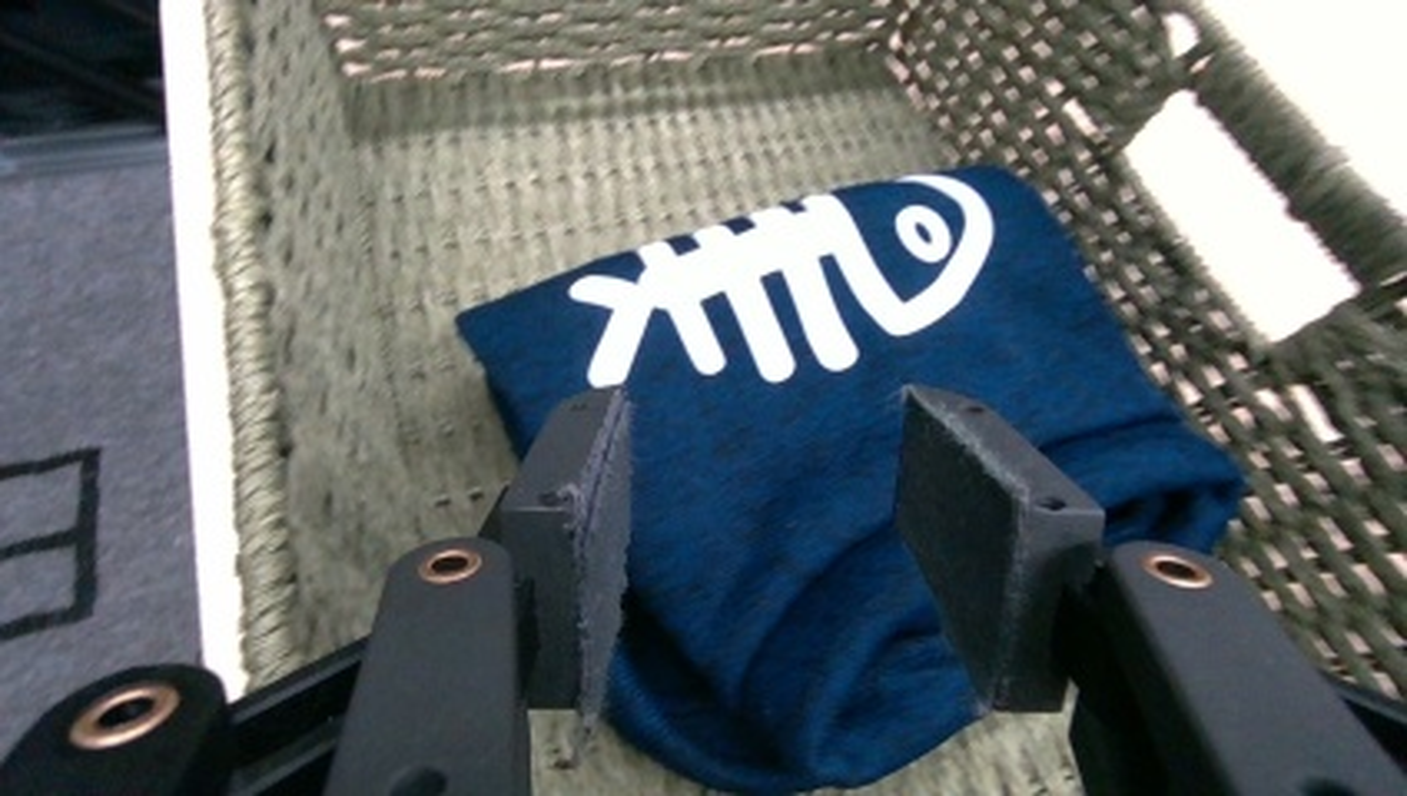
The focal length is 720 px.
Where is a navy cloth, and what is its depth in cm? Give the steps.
Position in the image: (764, 323)
Edges: (776, 210), (971, 721)
Apparent size = sqrt((971 - 776)^2 + (721 - 210)^2) = 547 px
Real size ≈ 15.4 cm
Distance from the camera = focal length * real size / apparent size = 720 * 15.4 / 547 = 20.3 cm
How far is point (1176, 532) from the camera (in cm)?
20.9
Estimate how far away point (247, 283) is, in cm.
11.7
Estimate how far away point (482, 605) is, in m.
0.06
